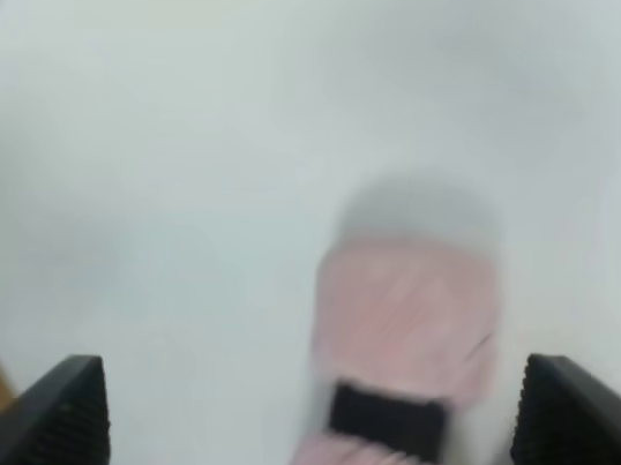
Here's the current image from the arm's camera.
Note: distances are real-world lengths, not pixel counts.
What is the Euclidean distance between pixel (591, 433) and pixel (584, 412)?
0.3cm

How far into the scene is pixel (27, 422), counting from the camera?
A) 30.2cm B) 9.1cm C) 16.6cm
B

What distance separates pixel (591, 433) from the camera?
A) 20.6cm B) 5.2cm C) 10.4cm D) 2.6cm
C

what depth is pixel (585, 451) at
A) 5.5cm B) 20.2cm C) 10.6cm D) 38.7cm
C

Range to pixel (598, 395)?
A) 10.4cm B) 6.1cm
A

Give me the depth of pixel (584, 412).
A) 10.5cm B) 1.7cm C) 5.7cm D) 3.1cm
A

